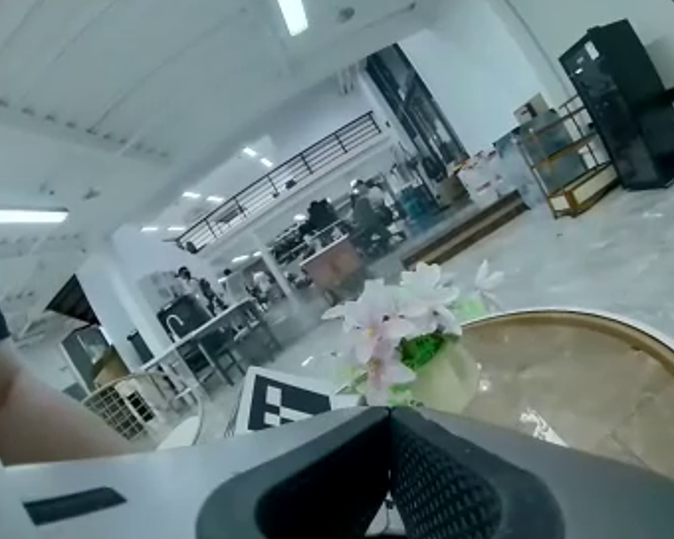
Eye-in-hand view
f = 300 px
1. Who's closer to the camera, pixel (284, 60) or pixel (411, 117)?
pixel (284, 60)
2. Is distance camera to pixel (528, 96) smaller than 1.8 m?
no
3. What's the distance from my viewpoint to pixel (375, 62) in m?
5.07 m
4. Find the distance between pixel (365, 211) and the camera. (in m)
4.40 m
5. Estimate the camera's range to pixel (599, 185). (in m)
1.70 m
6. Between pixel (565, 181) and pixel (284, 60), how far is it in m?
3.33 m
